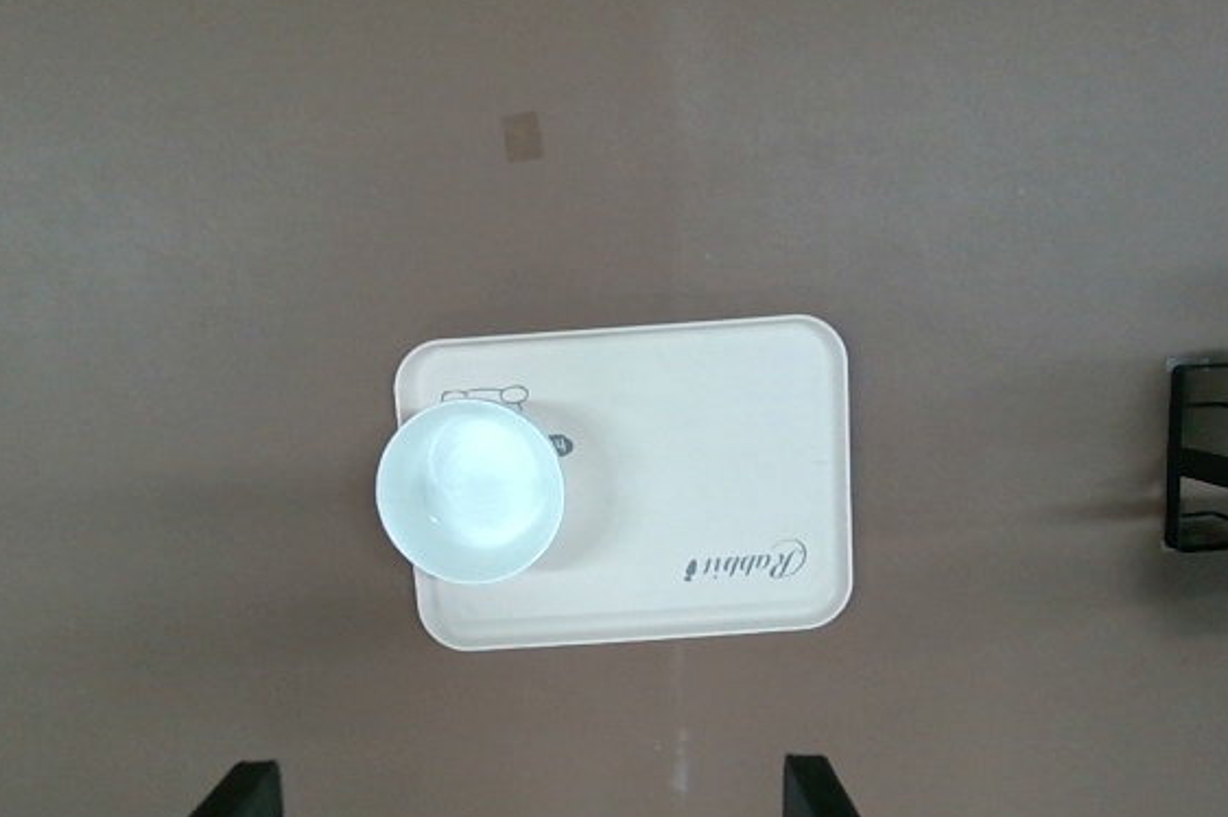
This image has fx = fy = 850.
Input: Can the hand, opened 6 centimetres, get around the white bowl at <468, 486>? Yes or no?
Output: No.
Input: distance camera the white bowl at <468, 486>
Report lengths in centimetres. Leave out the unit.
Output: 57.4
